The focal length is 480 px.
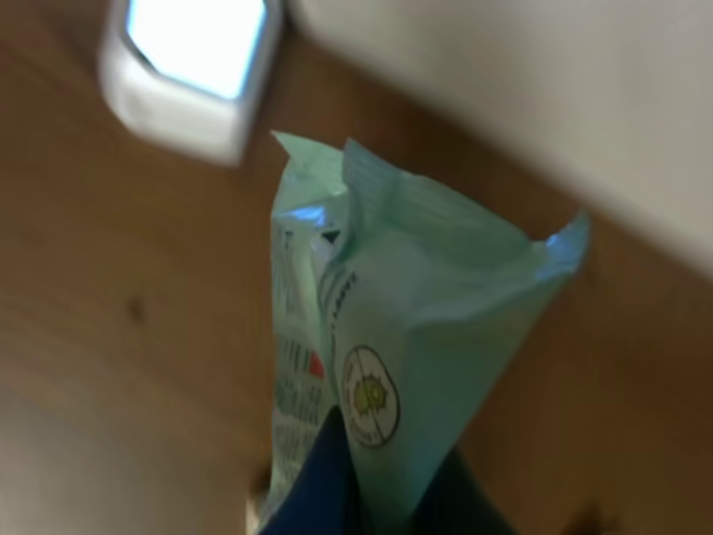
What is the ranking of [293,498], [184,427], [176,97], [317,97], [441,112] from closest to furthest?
[293,498] < [176,97] < [184,427] < [317,97] < [441,112]

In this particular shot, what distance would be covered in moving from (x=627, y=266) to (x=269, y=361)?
370 mm

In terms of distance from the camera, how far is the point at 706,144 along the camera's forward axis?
0.41 meters

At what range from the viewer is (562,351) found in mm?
452

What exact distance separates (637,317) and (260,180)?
396 millimetres

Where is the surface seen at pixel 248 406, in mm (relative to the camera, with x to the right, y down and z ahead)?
(-82, 106, 370)

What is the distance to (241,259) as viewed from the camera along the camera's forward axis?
0.38 metres

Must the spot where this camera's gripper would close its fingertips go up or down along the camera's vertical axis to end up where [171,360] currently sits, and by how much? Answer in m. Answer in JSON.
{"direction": "down", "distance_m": 0.034}

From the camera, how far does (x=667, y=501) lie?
0.47 meters

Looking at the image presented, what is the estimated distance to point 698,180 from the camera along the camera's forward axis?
1.510 ft

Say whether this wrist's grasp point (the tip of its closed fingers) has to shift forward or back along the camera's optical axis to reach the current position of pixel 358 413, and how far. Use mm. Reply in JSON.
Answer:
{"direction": "back", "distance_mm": 27}

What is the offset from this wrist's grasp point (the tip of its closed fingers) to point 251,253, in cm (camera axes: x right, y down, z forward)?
(-8.5, -4.5, 28.6)

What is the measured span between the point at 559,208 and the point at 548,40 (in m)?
0.16

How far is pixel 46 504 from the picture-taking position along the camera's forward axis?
0.33m

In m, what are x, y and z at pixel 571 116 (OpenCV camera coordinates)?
(0.200, -0.141, 0.440)

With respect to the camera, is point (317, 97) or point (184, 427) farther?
point (317, 97)

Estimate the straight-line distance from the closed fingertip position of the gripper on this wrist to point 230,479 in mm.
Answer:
309

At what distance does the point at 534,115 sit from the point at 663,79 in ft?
0.38

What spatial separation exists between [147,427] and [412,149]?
307 millimetres

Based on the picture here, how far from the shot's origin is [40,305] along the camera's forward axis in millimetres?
338

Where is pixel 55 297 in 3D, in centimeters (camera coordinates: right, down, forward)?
(-20.9, 2.1, 34.1)

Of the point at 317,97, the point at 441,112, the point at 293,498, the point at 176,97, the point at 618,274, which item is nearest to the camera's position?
the point at 293,498

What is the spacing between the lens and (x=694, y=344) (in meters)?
0.50

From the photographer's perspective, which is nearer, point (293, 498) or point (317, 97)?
point (293, 498)

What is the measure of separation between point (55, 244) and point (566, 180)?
0.45 metres

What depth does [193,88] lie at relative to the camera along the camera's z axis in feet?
1.07

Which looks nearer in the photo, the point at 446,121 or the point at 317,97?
the point at 317,97
